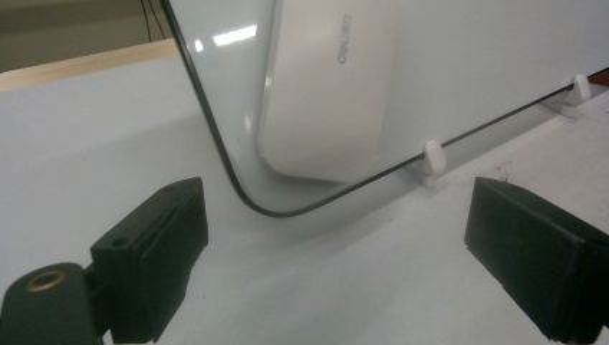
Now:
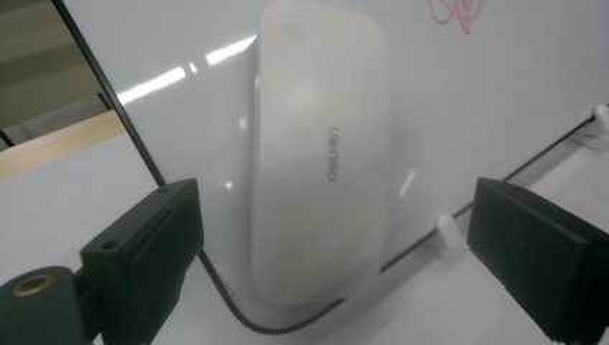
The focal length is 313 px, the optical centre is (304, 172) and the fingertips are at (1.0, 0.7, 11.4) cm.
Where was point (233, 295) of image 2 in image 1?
[238, 172]
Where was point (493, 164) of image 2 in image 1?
[478, 107]
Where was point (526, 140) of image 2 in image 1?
[510, 91]
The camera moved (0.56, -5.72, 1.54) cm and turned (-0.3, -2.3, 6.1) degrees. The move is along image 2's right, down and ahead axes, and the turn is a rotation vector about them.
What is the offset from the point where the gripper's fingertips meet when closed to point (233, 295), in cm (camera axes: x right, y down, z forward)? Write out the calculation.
Match in image 1: (238, 172)
Lens distortion: small
With the camera's turn undone = (238, 172) rotated by (0.3, 2.3, -6.1) degrees = (251, 177)
Disparity in y = 177 - 295 = -118 px
Pixels from centre = 177 - 172 = 5 px
Depth = (focal length * move down - pixels from centre * move ahead) / disparity = (313 * (-5.72) - 5 * 1.54) / (-118) = (-1790.36 - 7.7) / (-118) = -1798.06 / (-118) = 15.2 cm
Right of the camera = (x - centre x) * depth / focal length = (233 - 304) * 15.2 / 313 = -3.4 cm
Down from the camera = (y - centre y) * depth / focal length = (295 - 172) * 15.2 / 313 = 6.0 cm
From the fingertips = (right, down, depth) - fingertips = (-3.4, 6.0, 15.2) - (1.0, 0.7, 11.4) = (-4.4, 5.3, 3.8) cm
Would the fingertips close on that exact spot? no
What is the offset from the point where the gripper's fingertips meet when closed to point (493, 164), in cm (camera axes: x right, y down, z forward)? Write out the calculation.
Match in image 1: (478, 107)
Lens distortion: small
With the camera's turn undone = (478, 107) rotated by (0.3, 2.3, -6.1) degrees = (487, 85)
Disparity in y = 85 - 164 = -79 px
Pixels from centre = 85 - 172 = -87 px
Depth = (focal length * move down - pixels from centre * move ahead) / disparity = (313 * (-5.72) - (-87) * 1.54) / (-79) = (-1790.36 - (-133.98)) / (-79) = -1656.38 / (-79) = 21.0 cm
Right of the camera = (x - centre x) * depth / focal length = (493 - 304) * 21.0 / 313 = 12.7 cm
Down from the camera = (y - centre y) * depth / focal length = (164 - 172) * 21.0 / 313 = -0.5 cm
From the fingertips = (right, down, depth) - fingertips = (12.7, -0.5, 21.0) - (1.0, 0.7, 11.4) = (11.7, -1.2, 9.6) cm
Would the fingertips close on that exact spot? no
